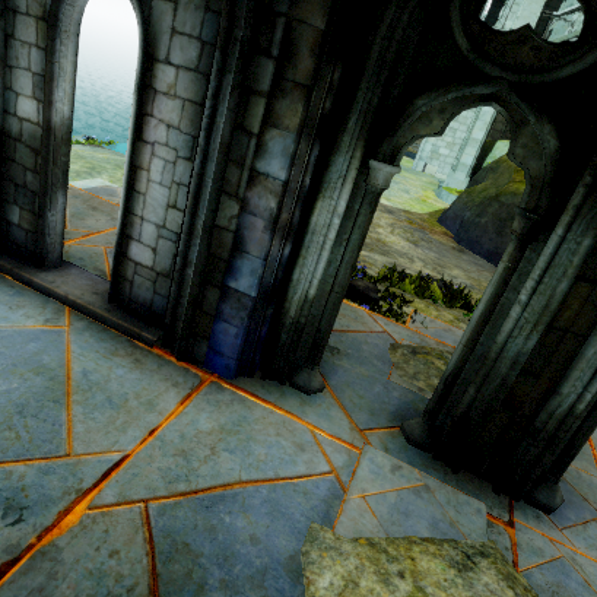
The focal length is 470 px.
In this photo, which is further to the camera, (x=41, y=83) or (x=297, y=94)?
(x=41, y=83)

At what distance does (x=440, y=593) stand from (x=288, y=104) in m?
3.30

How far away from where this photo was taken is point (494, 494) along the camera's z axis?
13.2ft

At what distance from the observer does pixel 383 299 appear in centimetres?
725

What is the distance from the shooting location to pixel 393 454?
4.08m

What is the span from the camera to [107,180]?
889 cm

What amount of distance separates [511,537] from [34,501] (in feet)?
11.0

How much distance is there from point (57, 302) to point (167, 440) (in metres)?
2.06

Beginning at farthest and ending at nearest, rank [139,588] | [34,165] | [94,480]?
[34,165]
[94,480]
[139,588]

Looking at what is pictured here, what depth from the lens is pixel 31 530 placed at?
2.64 metres

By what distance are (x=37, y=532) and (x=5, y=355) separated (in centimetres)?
168

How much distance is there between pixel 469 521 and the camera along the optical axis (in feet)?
12.0

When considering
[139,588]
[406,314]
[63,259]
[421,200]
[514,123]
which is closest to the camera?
[139,588]

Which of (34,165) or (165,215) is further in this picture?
(34,165)

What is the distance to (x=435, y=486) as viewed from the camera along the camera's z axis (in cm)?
388

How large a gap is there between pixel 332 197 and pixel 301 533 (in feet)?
7.94

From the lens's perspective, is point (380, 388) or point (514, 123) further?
point (380, 388)

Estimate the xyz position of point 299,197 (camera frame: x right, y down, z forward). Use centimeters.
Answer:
(1, -80, 364)

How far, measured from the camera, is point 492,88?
3176 mm

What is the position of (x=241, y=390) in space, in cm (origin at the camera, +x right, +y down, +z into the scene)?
(-52, 82, 422)

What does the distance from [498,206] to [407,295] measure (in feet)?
21.5

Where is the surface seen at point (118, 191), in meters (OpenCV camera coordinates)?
(-3.24, -1.93, 8.22)

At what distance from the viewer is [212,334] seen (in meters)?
4.20
